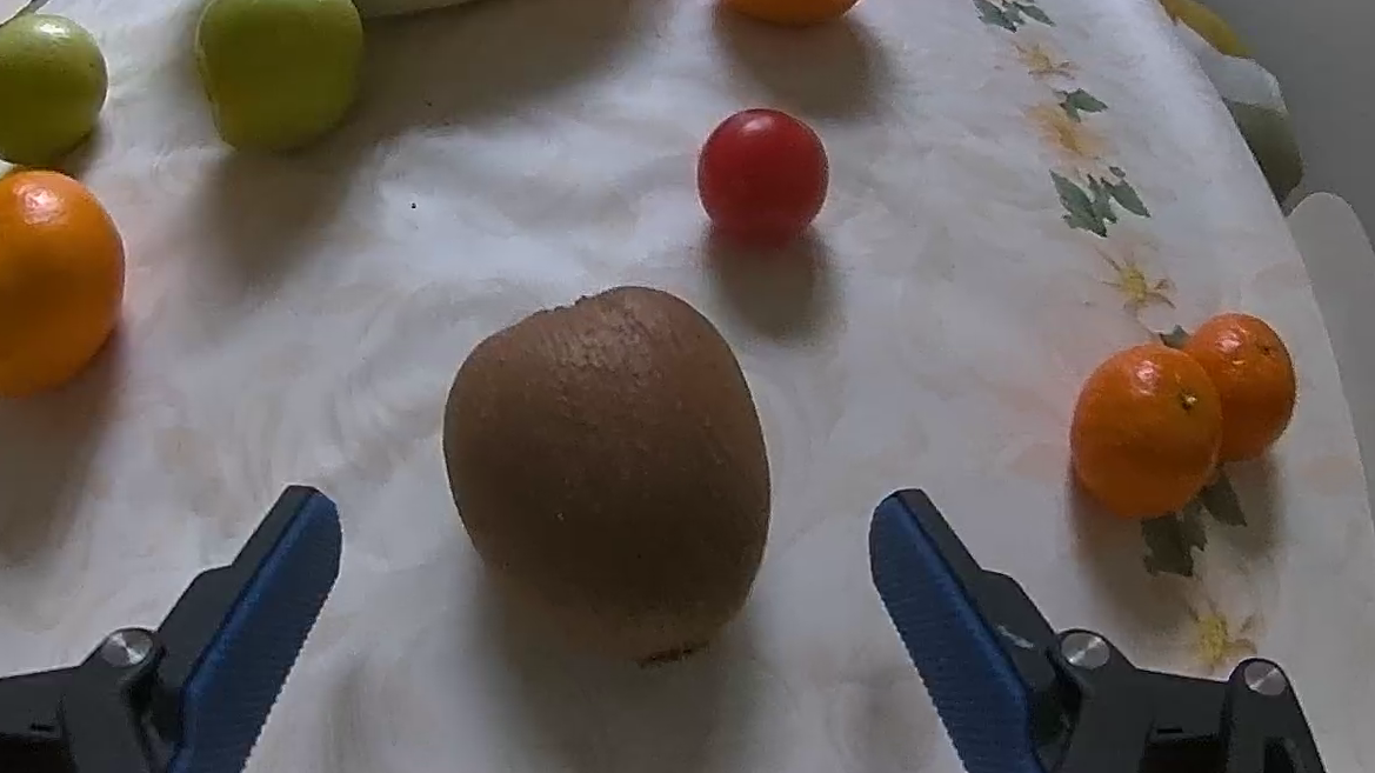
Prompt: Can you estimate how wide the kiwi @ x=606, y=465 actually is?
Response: About 4.9 centimetres across.

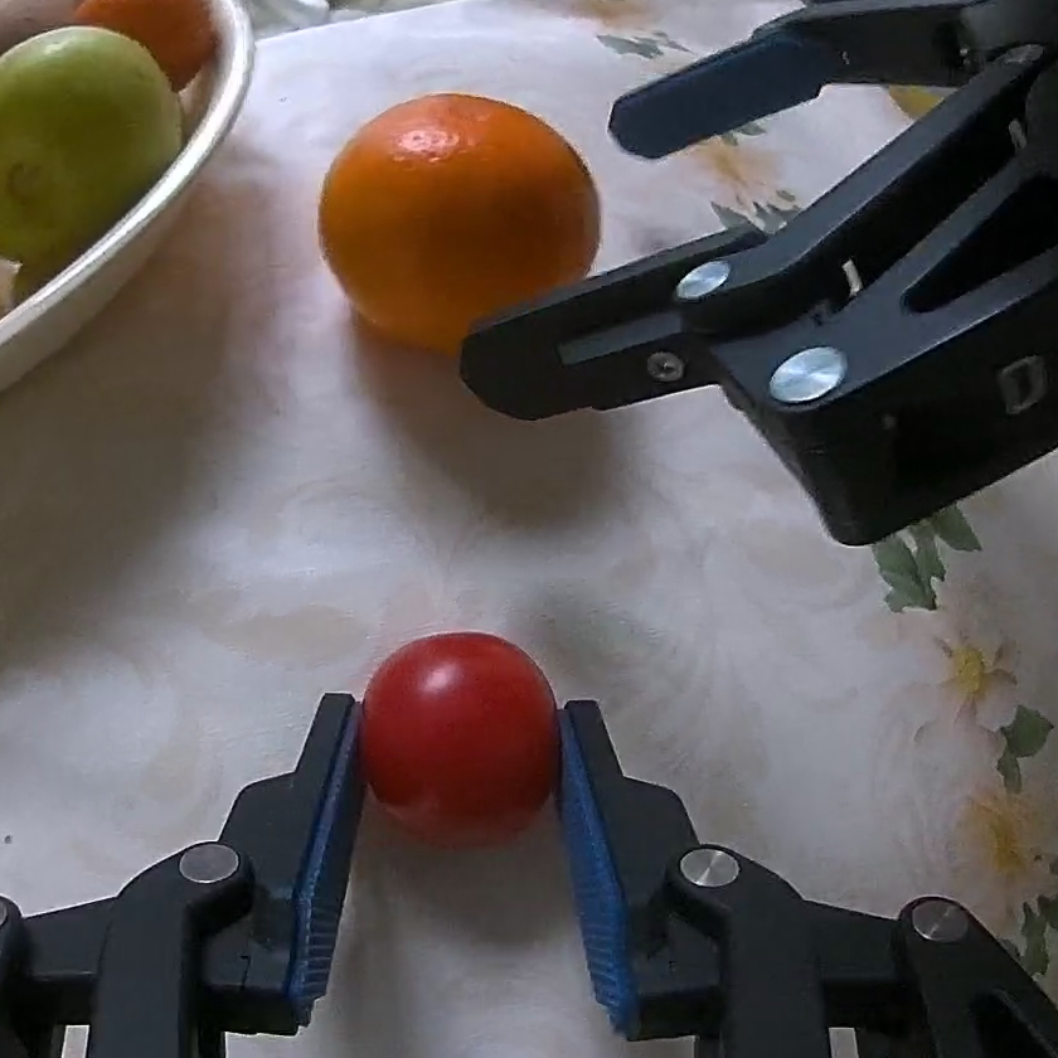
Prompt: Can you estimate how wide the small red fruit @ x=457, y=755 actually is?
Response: About 2.8 centimetres across.

